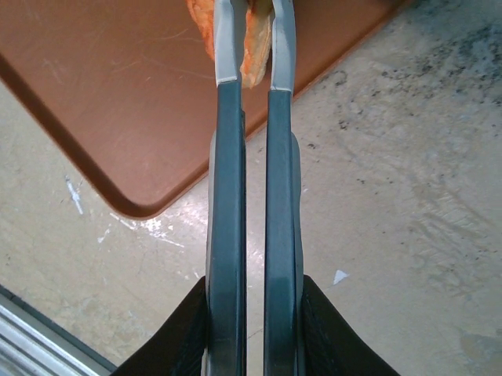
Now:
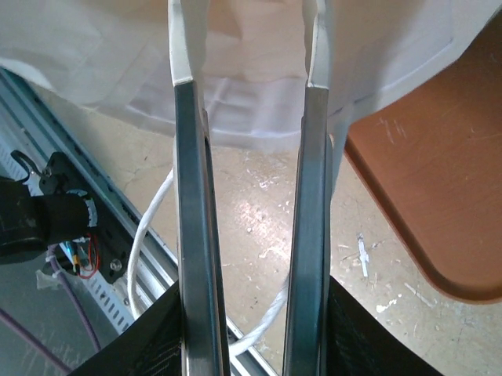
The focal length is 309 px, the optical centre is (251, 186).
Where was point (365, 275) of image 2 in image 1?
[81, 213]
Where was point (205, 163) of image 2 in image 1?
moved
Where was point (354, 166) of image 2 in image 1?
[35, 111]
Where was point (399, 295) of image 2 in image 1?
[109, 225]
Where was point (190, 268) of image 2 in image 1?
on the gripper
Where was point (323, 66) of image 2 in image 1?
moved
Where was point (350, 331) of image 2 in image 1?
on the gripper
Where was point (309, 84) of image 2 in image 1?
moved
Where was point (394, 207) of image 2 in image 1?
[80, 146]
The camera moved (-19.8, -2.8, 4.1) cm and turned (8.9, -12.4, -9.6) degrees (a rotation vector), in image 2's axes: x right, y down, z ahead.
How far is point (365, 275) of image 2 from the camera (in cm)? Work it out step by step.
Same point in image 1: (81, 213)
Lens distortion: small
With the camera's turn undone = (81, 213) rotated by (-8.9, 12.4, 9.6) degrees = (152, 236)
Shift in x = 152 − 365 = -213 px
Pixels from centre = 152 − 251 = -99 px
Depth = (focal length × move right − pixels from centre × move ahead) ÷ shift = (309 × (-19.8) − (-99) × 4.1) ÷ (-213) = (-6118.2 − (-405.9)) ÷ (-213) = -5712.3 ÷ (-213) = 26.8 cm
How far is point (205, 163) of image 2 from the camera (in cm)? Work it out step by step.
Same point in image 1: it moved, so can't triangulate
Depth ≈ 8.7 cm
